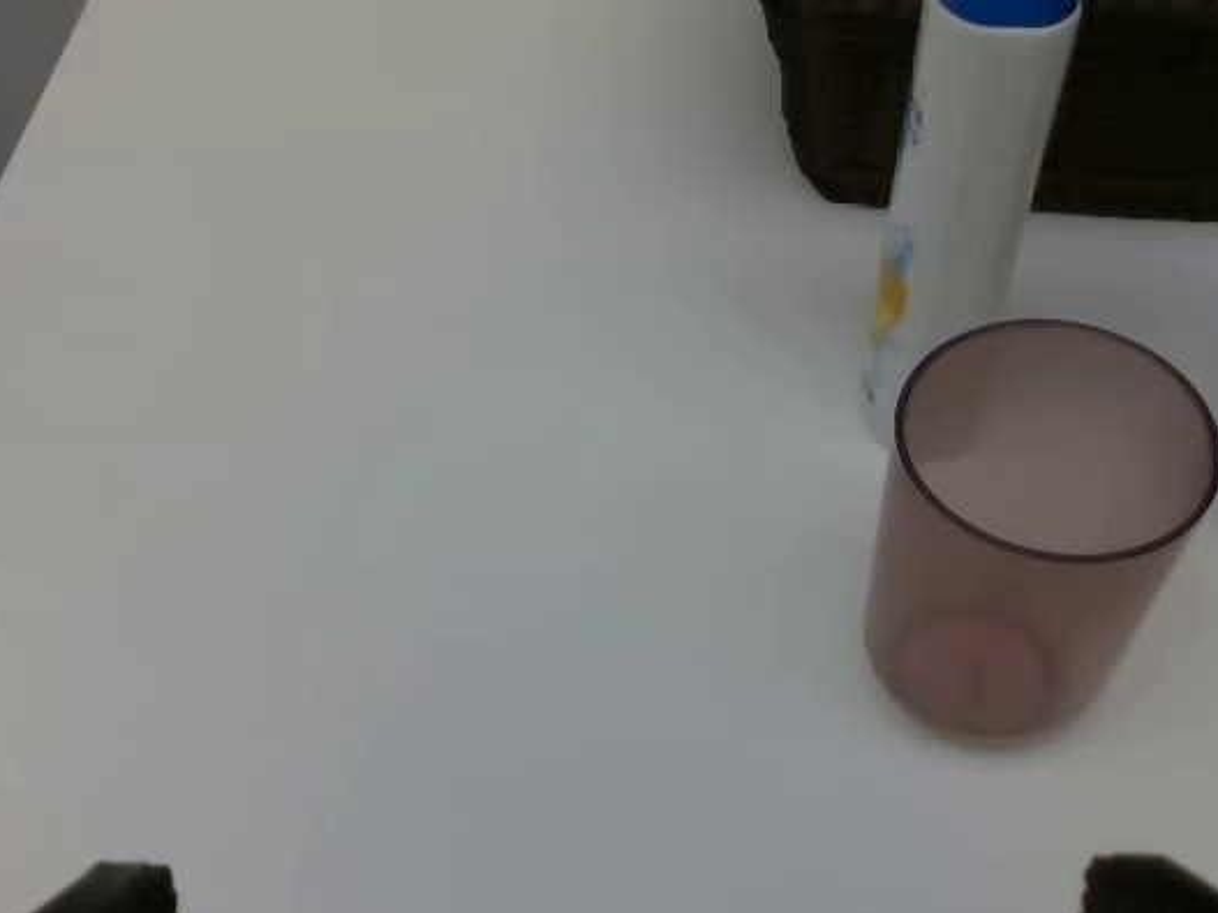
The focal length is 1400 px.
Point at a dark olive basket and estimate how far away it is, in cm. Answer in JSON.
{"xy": [1189, 109], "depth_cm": 45.6}
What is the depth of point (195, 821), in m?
0.380
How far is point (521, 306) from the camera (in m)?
0.488
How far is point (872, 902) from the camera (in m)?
0.355
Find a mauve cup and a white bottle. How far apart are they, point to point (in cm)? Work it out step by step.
Mauve cup: at (1055, 468), depth ~ 36.8 cm
White bottle: at (992, 56), depth ~ 35.0 cm
Offset in the image plane ~ 10.3 cm
Depth offset = 36.8 - 35.0 = 1.8 cm
Straight-line distance = sqrt(offset in the image plane**2 + depth offset**2) = sqrt(10.3**2 + 1.8**2) = 10.5 cm
